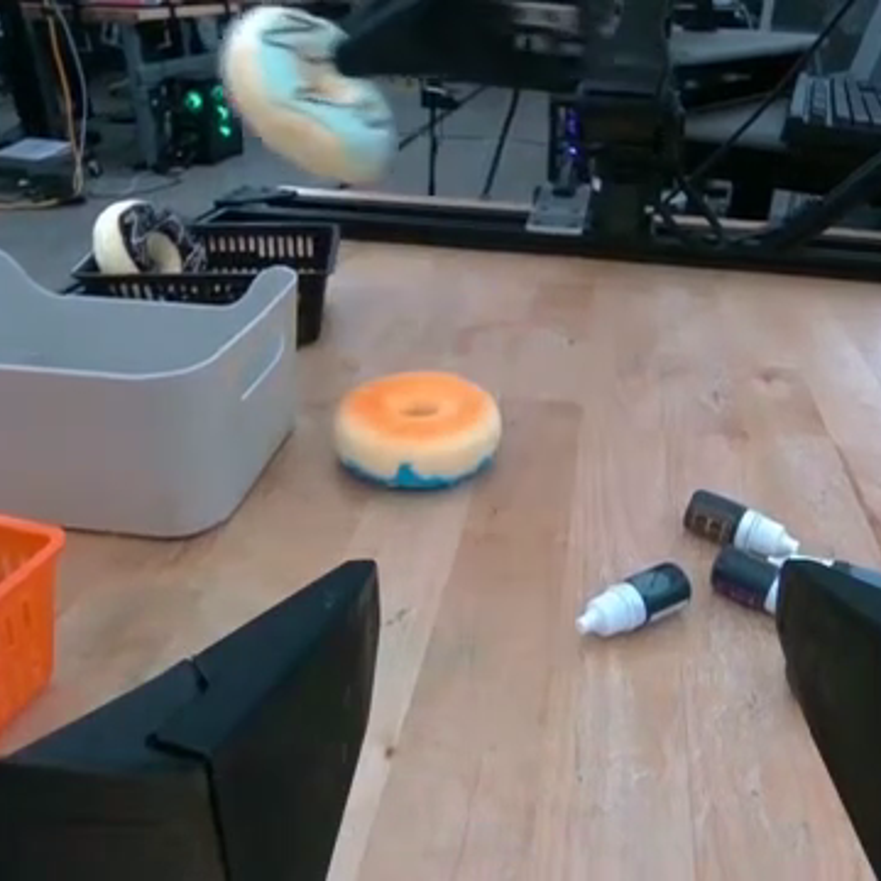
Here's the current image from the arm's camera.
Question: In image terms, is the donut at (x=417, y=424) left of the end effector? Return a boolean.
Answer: true

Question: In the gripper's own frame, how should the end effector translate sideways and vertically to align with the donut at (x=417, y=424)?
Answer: The gripper should go 52 mm left and 62 mm down.

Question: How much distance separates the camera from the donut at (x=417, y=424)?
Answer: That's 375 mm.

